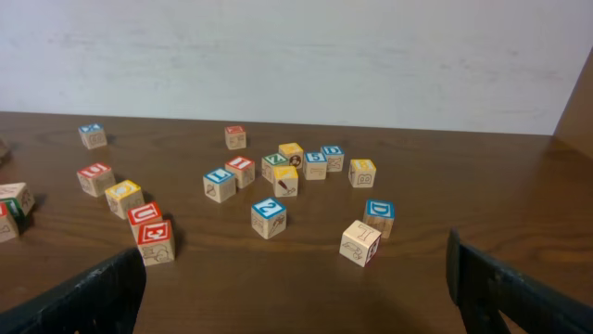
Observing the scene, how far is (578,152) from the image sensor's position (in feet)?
1.87

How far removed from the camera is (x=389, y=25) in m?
0.53

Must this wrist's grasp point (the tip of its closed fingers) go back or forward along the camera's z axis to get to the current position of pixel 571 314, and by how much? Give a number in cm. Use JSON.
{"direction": "back", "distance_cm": 3.5}

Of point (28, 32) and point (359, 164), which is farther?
point (28, 32)

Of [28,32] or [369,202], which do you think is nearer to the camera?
[369,202]

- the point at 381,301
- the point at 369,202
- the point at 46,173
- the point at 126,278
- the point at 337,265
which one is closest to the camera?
the point at 126,278

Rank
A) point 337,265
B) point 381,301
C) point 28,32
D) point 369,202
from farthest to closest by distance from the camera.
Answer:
point 28,32, point 369,202, point 337,265, point 381,301

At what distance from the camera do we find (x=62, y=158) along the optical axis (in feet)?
1.53

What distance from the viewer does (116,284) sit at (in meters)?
0.08

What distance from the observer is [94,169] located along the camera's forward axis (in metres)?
0.39

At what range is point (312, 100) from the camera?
1.964 feet

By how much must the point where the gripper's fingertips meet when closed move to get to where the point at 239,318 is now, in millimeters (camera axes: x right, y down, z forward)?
(-46, 97, 163)

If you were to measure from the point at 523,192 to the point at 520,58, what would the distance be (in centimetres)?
27.7

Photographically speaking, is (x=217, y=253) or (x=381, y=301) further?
(x=217, y=253)

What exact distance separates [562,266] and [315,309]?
278 mm

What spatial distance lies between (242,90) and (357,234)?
15.38 inches

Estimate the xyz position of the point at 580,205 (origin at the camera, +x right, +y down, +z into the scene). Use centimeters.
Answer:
(40.5, 5.6, 42.1)

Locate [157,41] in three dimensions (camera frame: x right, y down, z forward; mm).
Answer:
(-246, -226, 544)

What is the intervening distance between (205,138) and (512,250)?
483 millimetres

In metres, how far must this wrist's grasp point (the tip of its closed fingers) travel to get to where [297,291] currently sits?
0.21

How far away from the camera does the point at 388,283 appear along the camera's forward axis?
0.30m

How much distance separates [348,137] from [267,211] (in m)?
0.30

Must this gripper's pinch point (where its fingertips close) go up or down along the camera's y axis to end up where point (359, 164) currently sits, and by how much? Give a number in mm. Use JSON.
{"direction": "up", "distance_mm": 37}

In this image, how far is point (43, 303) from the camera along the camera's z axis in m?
0.06

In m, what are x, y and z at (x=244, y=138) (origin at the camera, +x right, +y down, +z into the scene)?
(-0.083, -0.046, 0.511)

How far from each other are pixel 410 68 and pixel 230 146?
0.36 meters

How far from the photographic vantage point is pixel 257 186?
0.43m
